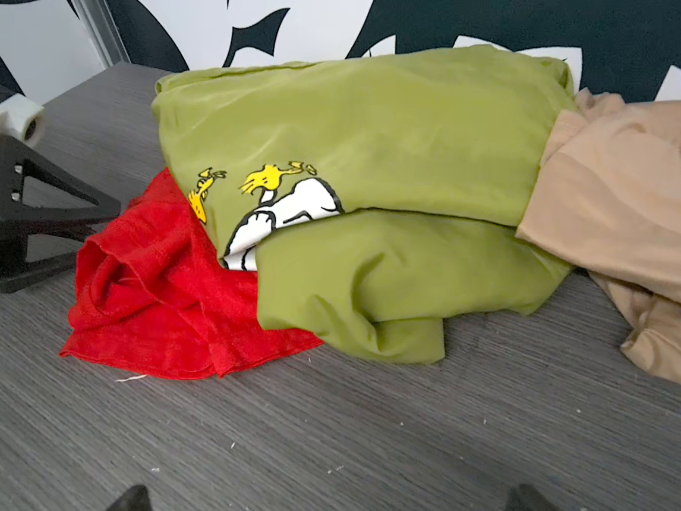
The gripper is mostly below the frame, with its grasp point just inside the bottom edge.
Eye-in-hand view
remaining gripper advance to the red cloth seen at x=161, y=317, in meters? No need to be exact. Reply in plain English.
The forward offset of the red cloth seen at x=161, y=317 from the gripper's fingertips along the approach axis is 0.18 meters.
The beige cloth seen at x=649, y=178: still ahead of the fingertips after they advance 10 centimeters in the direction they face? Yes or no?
Yes
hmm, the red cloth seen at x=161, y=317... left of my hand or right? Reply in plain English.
Horizontally, the red cloth seen at x=161, y=317 is offset from the gripper to the left.
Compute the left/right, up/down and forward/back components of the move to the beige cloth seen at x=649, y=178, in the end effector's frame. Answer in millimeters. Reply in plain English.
In the end effector's own frame, reaching the beige cloth seen at x=649, y=178 takes a move of 182 millimeters right, 31 millimeters up and 161 millimeters forward.
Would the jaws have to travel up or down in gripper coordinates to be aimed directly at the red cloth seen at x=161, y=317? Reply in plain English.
For pointing at the red cloth seen at x=161, y=317, the required vertical shift in the end effector's frame is down.
